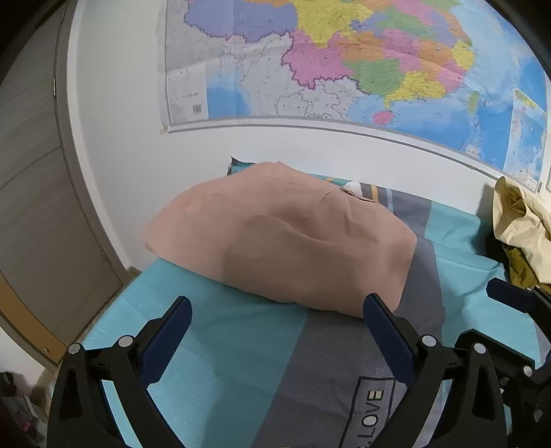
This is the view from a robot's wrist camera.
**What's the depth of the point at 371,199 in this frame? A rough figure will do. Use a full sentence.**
Looking through the camera, the point at 371,199 is about 14 inches away.

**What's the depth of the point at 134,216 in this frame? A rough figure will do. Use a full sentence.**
Looking through the camera, the point at 134,216 is about 30 inches away.

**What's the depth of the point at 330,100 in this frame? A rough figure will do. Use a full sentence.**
Looking through the camera, the point at 330,100 is about 12 inches away.

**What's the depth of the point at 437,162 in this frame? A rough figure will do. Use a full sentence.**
Looking through the camera, the point at 437,162 is about 11 inches away.

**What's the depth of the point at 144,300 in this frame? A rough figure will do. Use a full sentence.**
Looking through the camera, the point at 144,300 is about 9 inches away.

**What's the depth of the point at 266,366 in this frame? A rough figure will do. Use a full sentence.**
Looking through the camera, the point at 266,366 is about 7 inches away.

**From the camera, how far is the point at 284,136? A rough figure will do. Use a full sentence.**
The camera's distance to the point at 284,136 comes out to 15 inches.

